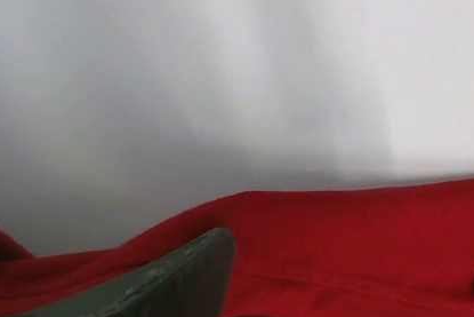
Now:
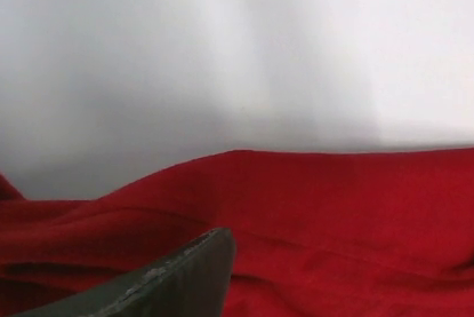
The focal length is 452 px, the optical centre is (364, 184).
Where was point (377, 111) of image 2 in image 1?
[385, 144]
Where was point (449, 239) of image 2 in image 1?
[457, 269]
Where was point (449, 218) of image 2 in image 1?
[457, 248]
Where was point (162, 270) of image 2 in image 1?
on the gripper
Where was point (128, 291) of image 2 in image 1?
on the gripper
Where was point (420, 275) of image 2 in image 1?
[428, 305]
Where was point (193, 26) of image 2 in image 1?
[200, 66]
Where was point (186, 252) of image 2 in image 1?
on the gripper
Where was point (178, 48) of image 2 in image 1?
[185, 89]
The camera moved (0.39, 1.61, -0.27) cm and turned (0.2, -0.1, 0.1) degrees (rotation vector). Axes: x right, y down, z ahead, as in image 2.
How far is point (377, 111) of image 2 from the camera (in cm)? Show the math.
Match in image 1: (385, 144)
Lens distortion: small
Corrected for the turn = (385, 144) rotated by (-0.2, 0.1, -0.1) degrees = (386, 146)
Disparity in y = 146 − 111 = 35 px
Pixels from centre = 146 − 184 = -38 px
Depth = (focal length × move down − pixels from centre × move ahead) ÷ disparity = (452 × 1.61 − (-38) × (-0.27)) ÷ 35 = (727.72 − 10.26) ÷ 35 = 717.46 ÷ 35 = 20.5 cm
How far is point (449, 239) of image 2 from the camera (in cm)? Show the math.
Match in image 1: (457, 269)
Lens distortion: small
Corrected for the turn = (457, 269) rotated by (-0.2, 0.1, -0.1) degrees = (458, 271)
Disparity in y = 271 − 239 = 32 px
Pixels from centre = 271 − 184 = 87 px
Depth = (focal length × move down − pixels from centre × move ahead) ÷ disparity = (452 × 1.61 − 87 × (-0.27)) ÷ 32 = (727.72 − (-23.49)) ÷ 32 = 751.21 ÷ 32 = 23.5 cm
